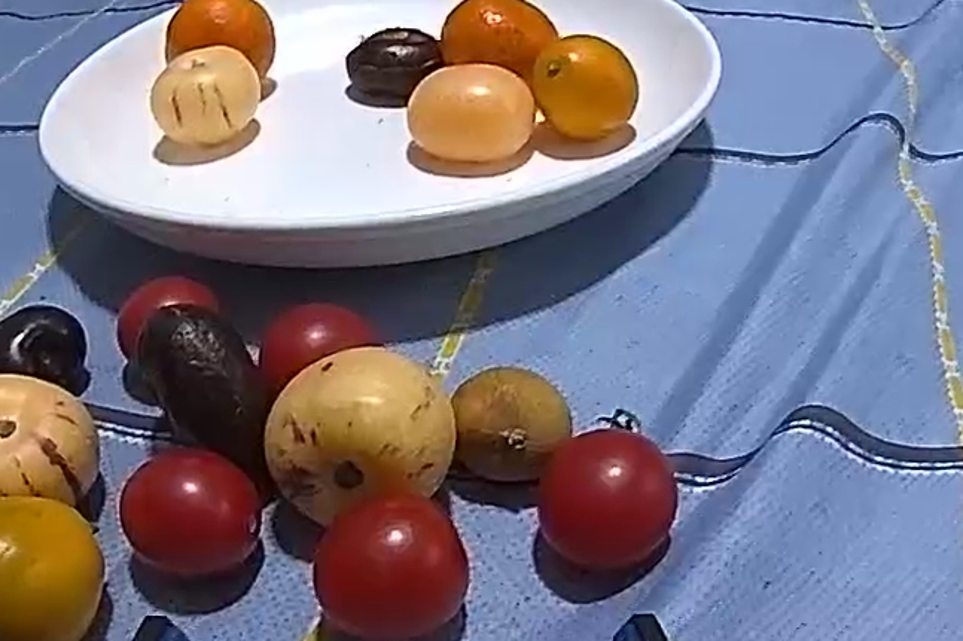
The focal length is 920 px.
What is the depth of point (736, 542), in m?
0.18
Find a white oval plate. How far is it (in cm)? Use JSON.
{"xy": [320, 192], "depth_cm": 30.9}
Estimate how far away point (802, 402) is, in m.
0.21
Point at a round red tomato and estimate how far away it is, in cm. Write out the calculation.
Location: (395, 555)
Edge pixels: (316, 593), (460, 546)
Apparent size = √((460 − 316)² + (593 − 546)²) = 151 px
True size ≈ 2.9 cm
Depth = focal length × true size ÷ apparent size = 920 × 2.9 ÷ 151 = 17.7 cm
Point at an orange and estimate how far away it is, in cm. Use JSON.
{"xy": [221, 18], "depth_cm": 34.2}
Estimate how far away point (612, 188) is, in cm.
26.1
